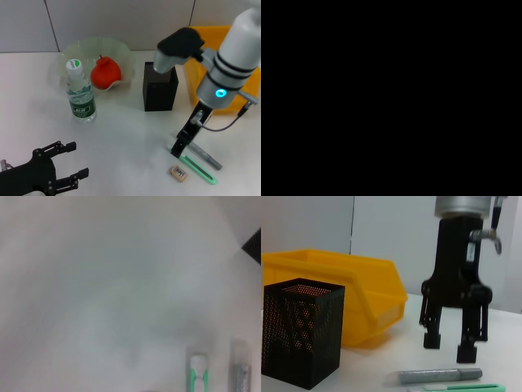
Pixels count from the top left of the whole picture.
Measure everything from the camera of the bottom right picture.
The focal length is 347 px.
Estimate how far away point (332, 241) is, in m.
0.86
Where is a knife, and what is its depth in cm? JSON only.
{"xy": [455, 391], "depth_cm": 39.9}
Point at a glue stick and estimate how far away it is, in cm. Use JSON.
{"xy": [440, 375], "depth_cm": 43.6}
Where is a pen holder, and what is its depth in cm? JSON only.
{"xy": [302, 330], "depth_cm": 38.8}
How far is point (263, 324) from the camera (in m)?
0.41
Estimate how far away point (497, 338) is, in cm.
61.1
